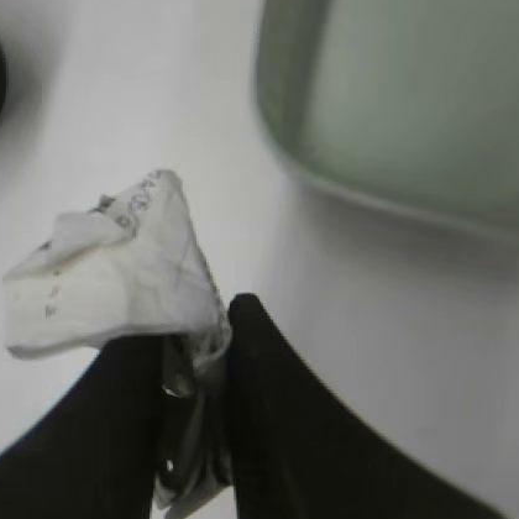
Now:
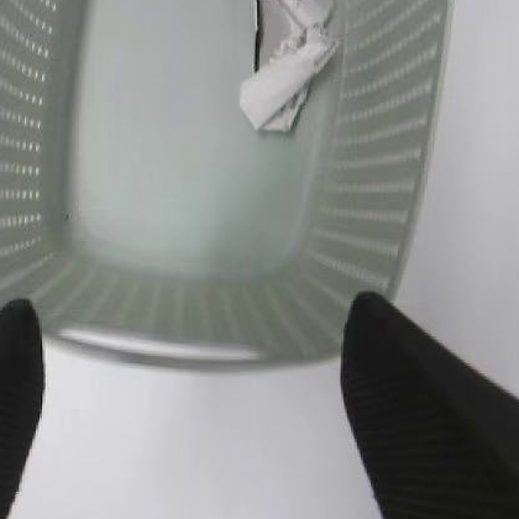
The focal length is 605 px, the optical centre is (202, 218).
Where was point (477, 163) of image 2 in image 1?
out of view
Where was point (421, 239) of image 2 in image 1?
out of view
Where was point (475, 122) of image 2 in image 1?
out of view
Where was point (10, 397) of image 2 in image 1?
on the gripper
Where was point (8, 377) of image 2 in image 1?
on the gripper
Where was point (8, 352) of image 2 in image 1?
on the gripper
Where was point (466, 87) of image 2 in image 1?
out of view
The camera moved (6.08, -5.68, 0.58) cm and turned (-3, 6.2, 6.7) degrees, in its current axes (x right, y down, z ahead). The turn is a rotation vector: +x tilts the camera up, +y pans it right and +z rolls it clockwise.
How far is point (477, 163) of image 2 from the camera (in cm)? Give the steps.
Match in image 1: out of view, so can't triangulate
Depth ≈ 27.5 cm
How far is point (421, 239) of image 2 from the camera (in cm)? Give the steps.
Match in image 1: out of view, so can't triangulate
Depth ≈ 27.6 cm
